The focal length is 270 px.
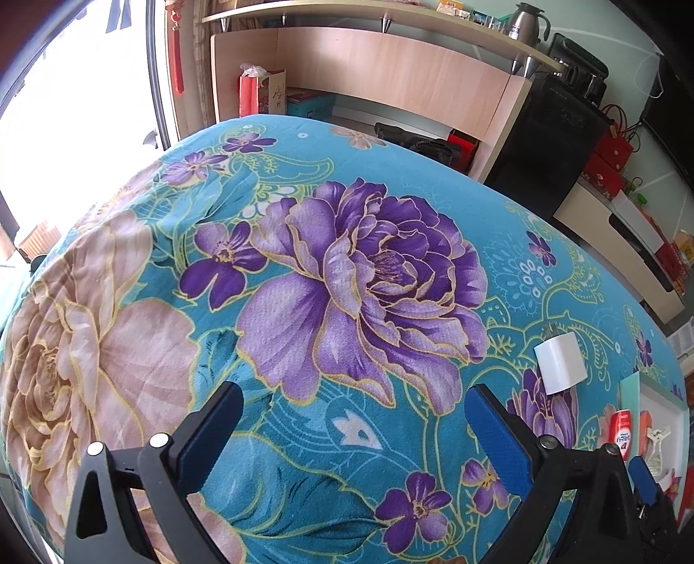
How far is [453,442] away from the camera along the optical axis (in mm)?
135

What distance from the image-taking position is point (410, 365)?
0.158m

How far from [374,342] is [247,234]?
0.123 meters

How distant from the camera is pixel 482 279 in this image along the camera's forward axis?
20.3 centimetres

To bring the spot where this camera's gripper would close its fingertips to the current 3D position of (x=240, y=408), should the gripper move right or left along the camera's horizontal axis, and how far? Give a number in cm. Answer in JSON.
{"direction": "left", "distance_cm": 5.0}

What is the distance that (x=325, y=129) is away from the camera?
0.991 ft

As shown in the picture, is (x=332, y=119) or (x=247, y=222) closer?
(x=247, y=222)

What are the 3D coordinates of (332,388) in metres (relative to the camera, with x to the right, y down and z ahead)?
(-0.011, 0.046, 0.144)

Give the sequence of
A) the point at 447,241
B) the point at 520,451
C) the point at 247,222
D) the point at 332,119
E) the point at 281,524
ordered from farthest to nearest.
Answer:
the point at 332,119
the point at 447,241
the point at 247,222
the point at 281,524
the point at 520,451

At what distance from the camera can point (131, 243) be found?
158mm

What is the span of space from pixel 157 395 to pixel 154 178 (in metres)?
0.237

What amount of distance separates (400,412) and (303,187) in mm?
206

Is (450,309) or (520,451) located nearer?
(520,451)

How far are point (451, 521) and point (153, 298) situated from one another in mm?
239

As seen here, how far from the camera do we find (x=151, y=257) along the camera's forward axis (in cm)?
16.0

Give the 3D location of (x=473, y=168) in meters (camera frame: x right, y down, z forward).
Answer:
(0.524, -0.593, 0.954)

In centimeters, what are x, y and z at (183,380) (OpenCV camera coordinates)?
(-9.8, 4.3, 12.8)

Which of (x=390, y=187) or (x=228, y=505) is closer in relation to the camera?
(x=228, y=505)

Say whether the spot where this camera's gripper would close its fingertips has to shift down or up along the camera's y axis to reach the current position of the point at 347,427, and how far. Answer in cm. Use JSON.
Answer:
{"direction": "down", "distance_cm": 3.0}

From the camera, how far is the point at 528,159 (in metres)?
0.807

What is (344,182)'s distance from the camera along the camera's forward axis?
241mm

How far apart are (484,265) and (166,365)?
25.3cm

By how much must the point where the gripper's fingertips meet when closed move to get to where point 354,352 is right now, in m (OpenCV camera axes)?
(0.002, -0.007, 0.028)

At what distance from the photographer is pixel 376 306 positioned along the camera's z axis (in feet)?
0.578

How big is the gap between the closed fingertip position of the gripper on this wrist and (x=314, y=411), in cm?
3.0

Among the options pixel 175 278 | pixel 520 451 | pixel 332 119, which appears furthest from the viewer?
pixel 332 119

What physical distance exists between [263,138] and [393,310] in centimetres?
27.3
